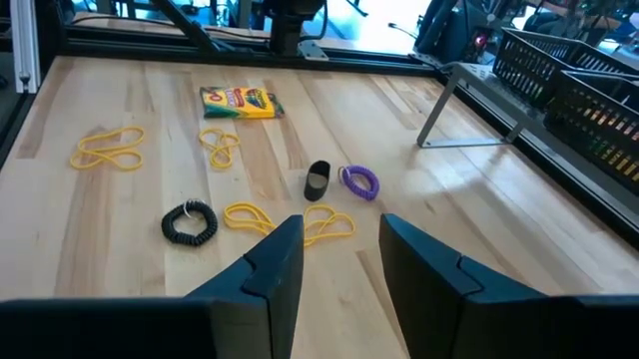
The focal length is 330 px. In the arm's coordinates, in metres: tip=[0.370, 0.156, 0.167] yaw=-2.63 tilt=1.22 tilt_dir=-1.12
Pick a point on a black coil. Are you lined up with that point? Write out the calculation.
Black coil: pixel (183, 238)
Going straight down, the gripper lands: below the image
Gap right in the image: about -0.108 m
Gap up in the image: about 0.116 m
Image right, in the arm's axes = (cos(yaw), sin(yaw)) = (cos(-2.63), sin(-2.63)) = (-0.872, -0.490)
Image up, in the arm's axes = (-sin(yaw), cos(yaw)) = (0.490, -0.872)
Move = gap right * image right + gap up * image up = -0.108 * (-0.872, -0.490) + 0.116 * (0.490, -0.872) = (0.151, -0.048) m
New position = tip + move = (0.370, 0.156) + (0.151, -0.048) = (0.521, 0.108) m
Length of the move = sqrt(0.151^2 + (-0.048)^2) = 0.158 m
Lined up (within 0.02 m)? 0.158 >= 0.02, so no
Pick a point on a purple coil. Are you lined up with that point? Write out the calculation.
Purple coil: pixel (351, 170)
Going straight down, the gripper lands: below the image
Gap right in the image: about 0.060 m
Gap up in the image: about 0.251 m
Image right, in the arm's axes = (cos(yaw), sin(yaw)) = (cos(-2.63), sin(-2.63)) = (-0.872, -0.490)
Image up, in the arm's axes = (-sin(yaw), cos(yaw)) = (0.490, -0.872)
Move = gap right * image right + gap up * image up = 0.060 * (-0.872, -0.490) + 0.251 * (0.490, -0.872) = (0.071, -0.248) m
New position = tip + move = (0.370, 0.156) + (0.071, -0.248) = (0.441, -0.092) m
Length of the move = sqrt(0.071^2 + (-0.248)^2) = 0.258 m
Lined up (within 0.02 m)? 0.258 >= 0.02, so no
